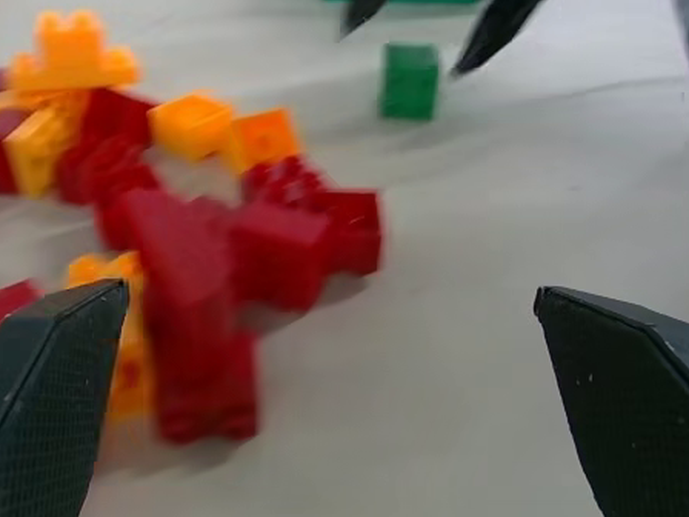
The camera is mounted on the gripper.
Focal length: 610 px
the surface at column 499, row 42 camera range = 35.9 cm.
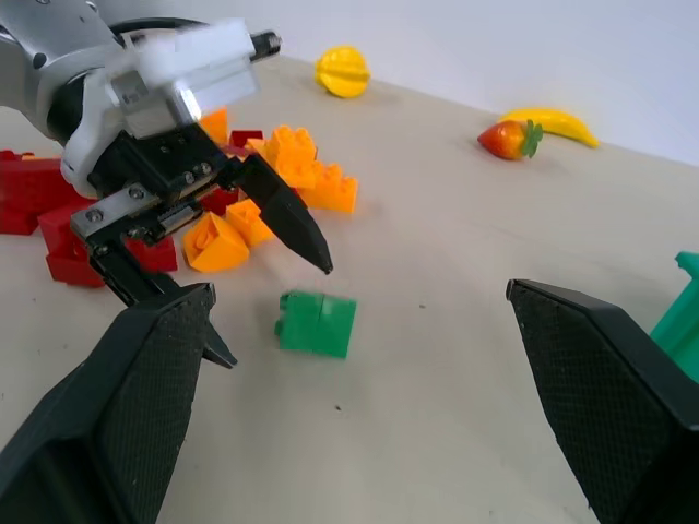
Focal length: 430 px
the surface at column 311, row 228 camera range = 22.9 cm.
